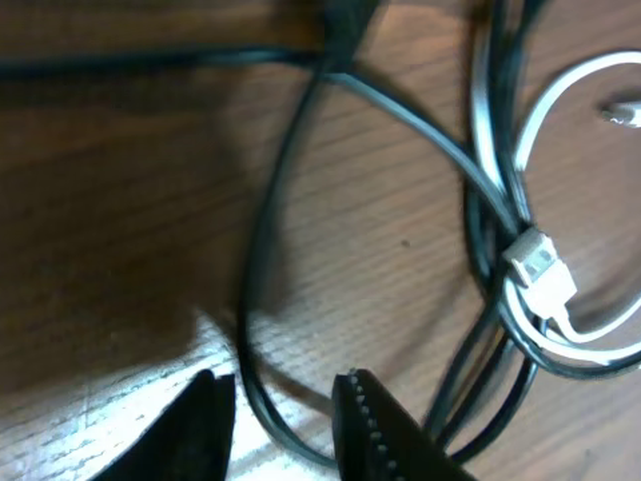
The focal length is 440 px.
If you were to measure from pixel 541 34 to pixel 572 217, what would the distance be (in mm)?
62

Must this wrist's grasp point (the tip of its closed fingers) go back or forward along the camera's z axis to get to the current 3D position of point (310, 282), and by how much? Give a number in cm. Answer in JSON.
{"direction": "forward", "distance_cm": 1.9}

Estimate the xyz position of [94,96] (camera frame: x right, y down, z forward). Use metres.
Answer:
(-0.045, -0.028, 0.082)

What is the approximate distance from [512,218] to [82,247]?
11.5cm

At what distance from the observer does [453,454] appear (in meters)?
0.156

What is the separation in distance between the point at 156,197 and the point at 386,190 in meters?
0.060

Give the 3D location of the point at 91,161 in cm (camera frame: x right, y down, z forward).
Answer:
(-4.6, -1.6, 8.4)

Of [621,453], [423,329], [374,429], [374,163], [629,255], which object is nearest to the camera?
[374,429]

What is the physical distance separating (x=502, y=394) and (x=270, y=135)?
0.126m

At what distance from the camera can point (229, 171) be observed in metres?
0.098

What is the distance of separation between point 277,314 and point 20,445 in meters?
0.064

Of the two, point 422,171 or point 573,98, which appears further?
point 573,98

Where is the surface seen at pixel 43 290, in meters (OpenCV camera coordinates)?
(-0.057, 0.010, 0.085)

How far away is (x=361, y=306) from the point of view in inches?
4.85

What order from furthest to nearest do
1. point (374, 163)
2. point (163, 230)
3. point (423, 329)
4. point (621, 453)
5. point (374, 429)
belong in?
point (621, 453)
point (423, 329)
point (374, 163)
point (163, 230)
point (374, 429)

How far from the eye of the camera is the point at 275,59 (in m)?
0.097

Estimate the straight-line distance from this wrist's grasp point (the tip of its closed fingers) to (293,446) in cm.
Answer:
3.6

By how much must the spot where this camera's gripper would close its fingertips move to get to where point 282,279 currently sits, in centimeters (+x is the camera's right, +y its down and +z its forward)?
(-0.1, -2.4, 1.5)

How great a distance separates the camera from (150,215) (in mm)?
92

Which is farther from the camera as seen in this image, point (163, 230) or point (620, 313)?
point (620, 313)

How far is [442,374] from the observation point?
0.475 feet

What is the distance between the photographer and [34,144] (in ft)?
0.258

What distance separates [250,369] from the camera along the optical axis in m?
0.110

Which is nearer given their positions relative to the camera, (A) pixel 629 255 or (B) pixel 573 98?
(B) pixel 573 98

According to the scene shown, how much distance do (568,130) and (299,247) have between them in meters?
0.100

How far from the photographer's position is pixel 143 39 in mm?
84

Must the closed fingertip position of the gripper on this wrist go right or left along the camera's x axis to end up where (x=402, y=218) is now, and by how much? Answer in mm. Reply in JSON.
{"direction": "right", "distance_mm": 31}
